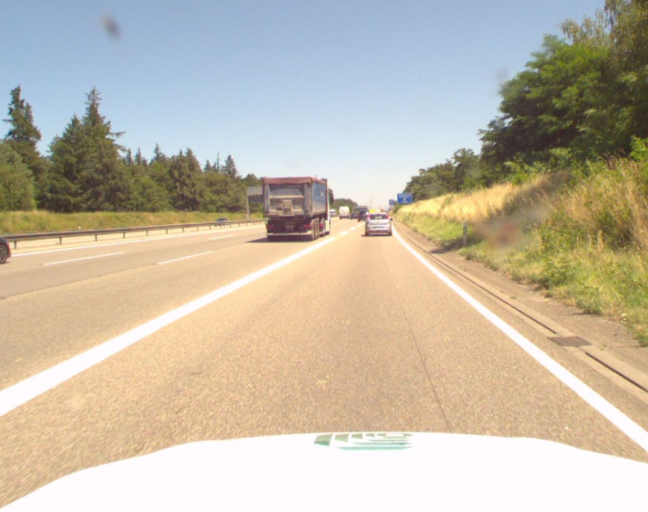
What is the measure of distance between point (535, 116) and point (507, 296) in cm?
3115

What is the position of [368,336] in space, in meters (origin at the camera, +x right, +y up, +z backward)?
(0.57, -0.94, -7.36)

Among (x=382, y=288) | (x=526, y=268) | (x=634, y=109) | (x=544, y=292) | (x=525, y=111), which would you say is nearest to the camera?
(x=544, y=292)

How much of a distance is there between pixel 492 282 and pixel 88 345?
8.26 m

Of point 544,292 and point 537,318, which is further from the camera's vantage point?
point 544,292

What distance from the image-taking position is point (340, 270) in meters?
15.5

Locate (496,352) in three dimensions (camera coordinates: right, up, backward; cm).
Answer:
(183, -98, -634)

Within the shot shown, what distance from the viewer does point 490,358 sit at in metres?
6.16

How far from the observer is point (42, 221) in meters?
72.1

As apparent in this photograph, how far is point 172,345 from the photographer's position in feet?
23.3

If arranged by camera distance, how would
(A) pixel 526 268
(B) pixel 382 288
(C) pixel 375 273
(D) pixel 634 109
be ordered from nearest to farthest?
(B) pixel 382 288
(A) pixel 526 268
(C) pixel 375 273
(D) pixel 634 109

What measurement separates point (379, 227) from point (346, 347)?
2898cm

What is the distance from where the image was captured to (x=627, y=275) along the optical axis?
27.9ft

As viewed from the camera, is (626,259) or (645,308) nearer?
(645,308)

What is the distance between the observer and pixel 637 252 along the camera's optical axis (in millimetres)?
10564

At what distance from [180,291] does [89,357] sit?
5373 millimetres

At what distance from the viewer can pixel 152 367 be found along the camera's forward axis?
615 centimetres

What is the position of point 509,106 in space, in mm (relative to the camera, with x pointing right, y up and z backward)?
(12961, 10276, -40366)

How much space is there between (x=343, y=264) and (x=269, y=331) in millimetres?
9650

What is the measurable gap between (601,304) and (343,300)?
4003 millimetres

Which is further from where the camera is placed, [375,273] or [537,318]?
[375,273]

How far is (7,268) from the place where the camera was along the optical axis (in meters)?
18.3

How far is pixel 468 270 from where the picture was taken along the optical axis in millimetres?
14972
